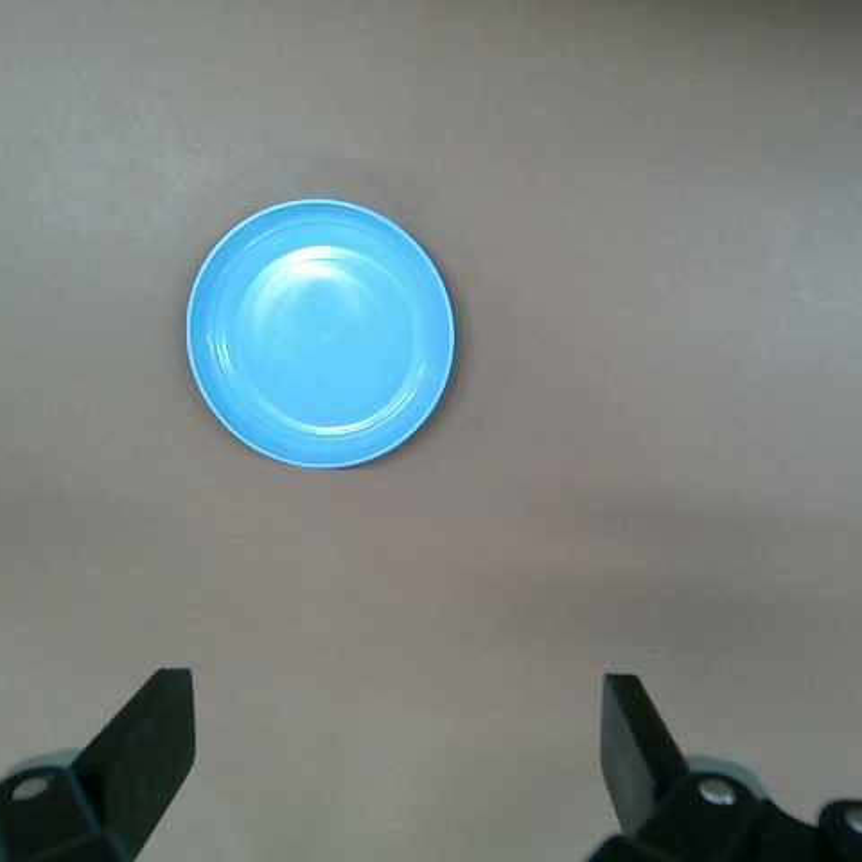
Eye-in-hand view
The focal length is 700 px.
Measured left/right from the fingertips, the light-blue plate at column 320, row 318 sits 84 millimeters left.
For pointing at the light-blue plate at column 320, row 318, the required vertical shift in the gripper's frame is up.
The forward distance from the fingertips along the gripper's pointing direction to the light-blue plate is 384 millimeters.
